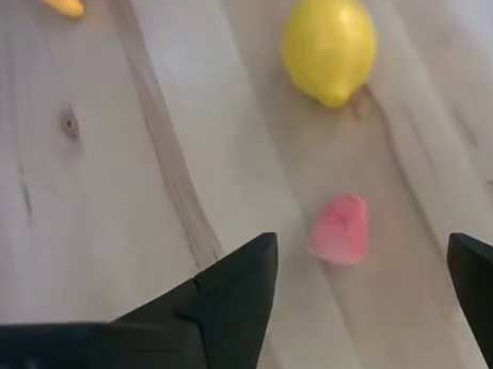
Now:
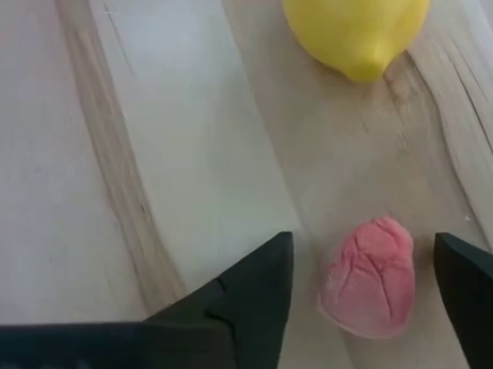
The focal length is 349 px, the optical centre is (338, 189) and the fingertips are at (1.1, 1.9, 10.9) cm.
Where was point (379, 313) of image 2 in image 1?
[345, 247]
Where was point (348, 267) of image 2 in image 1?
[326, 222]
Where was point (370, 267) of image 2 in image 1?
[340, 221]
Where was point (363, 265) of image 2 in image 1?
[335, 220]
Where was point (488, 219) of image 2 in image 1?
[421, 194]
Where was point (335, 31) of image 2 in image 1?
[314, 70]
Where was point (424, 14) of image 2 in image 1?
[372, 59]
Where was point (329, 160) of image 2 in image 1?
[313, 160]
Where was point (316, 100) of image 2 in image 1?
[304, 120]
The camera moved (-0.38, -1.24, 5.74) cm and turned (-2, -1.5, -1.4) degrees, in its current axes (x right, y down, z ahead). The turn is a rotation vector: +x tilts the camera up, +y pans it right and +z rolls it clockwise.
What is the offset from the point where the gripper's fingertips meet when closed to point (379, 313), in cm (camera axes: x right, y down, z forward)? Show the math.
Same point in image 1: (345, 247)
Lens distortion: small
Without the rotation = (345, 247) rotated by (2, 1.5, 1.4) degrees = (353, 235)
Parallax in y = 235 − 313 = -78 px
Pixels from centre = 235 − 189 = 46 px
Depth = (focal length × move down − pixels from centre × move ahead) / parallax = (349 × (-1.24) − 46 × 5.74) / (-78) = (-432.76 − 264.04) / (-78) = -696.8 / (-78) = 8.9 cm
Right of the camera = (x − centre x) × depth / focal length = (379 − 338) × 8.9 / 349 = 1.0 cm
Down from the camera = (y − centre y) × depth / focal length = (313 − 189) × 8.9 / 349 = 3.2 cm
Offset = (right, down, depth) − fingertips = (1.0, 3.2, 8.9) − (1.1, 1.9, 10.9) = (-0.1, 1.3, -2.0) cm
Between the fingers? yes
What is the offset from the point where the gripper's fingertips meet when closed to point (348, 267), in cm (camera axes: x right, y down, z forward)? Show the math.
Same point in image 1: (326, 222)
Lens distortion: small
Without the rotation = (326, 222) rotated by (2, 1.5, 1.4) degrees = (335, 210)
Parallax in y = 210 − 267 = -57 px
Pixels from centre = 210 − 189 = 21 px
Depth = (focal length × move down − pixels from centre × move ahead) / parallax = (349 × (-1.24) − 21 × 5.74) / (-57) = (-432.76 − 120.54) / (-57) = -553.3 / (-57) = 9.7 cm
Right of the camera = (x − centre x) × depth / focal length = (348 − 338) × 9.7 / 349 = 0.3 cm
Down from the camera = (y − centre y) × depth / focal length = (267 − 189) × 9.7 / 349 = 2.2 cm
Offset = (right, down, depth) − fingertips = (0.3, 2.2, 9.7) − (1.1, 1.9, 10.9) = (-0.8, 0.3, -1.2) cm
Between the fingers? yes
